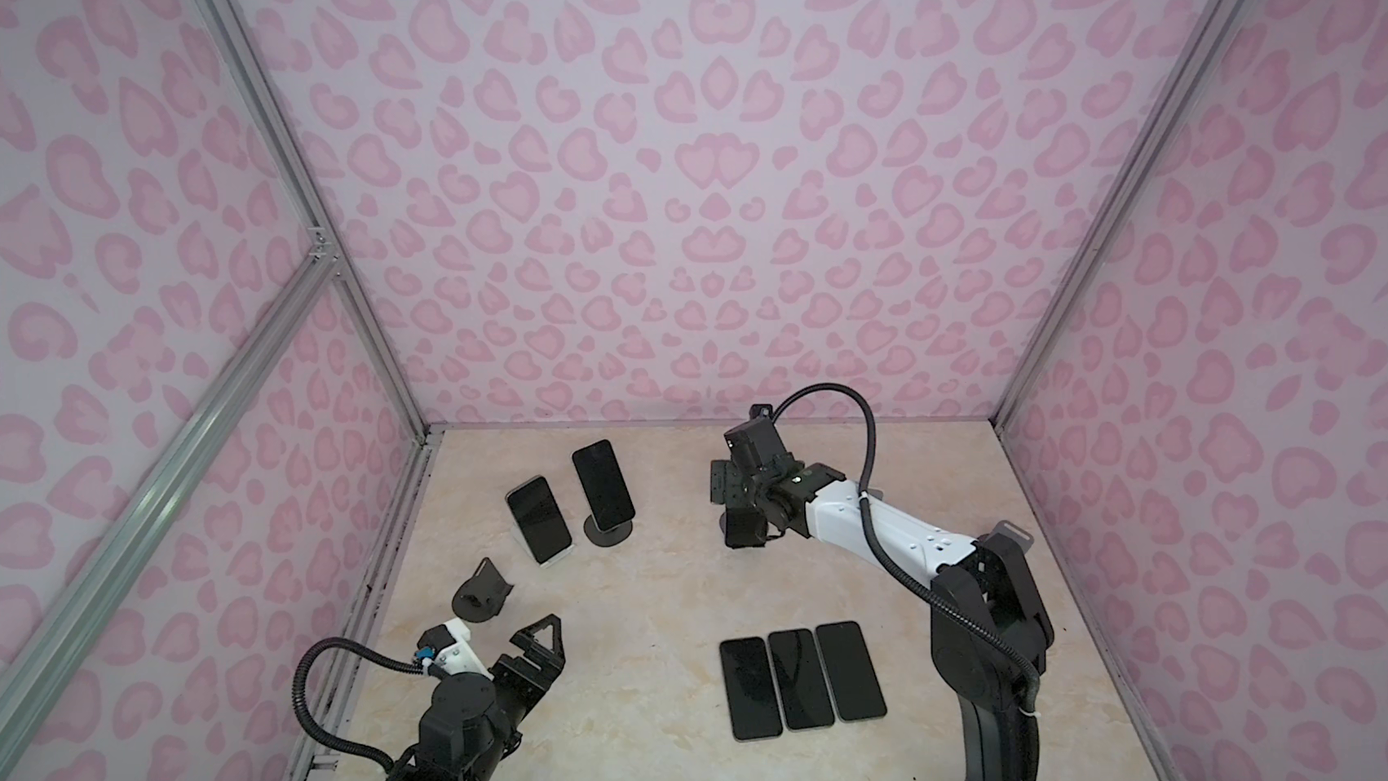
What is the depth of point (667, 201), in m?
0.933
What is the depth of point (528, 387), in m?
1.187
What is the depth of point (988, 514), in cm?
109.3
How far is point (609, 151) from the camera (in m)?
0.874
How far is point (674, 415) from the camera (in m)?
1.249
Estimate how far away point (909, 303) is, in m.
1.069
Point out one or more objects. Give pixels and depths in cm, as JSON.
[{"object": "silver smartphone on round stand", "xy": [604, 487], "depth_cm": 98.7}, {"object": "dark round front phone stand", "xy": [481, 598], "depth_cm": 92.2}, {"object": "dark round stand", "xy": [604, 537], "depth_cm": 105.0}]
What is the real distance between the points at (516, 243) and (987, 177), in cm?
72.2
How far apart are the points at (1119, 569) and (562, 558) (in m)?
0.897
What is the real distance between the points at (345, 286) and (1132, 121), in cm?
118.7
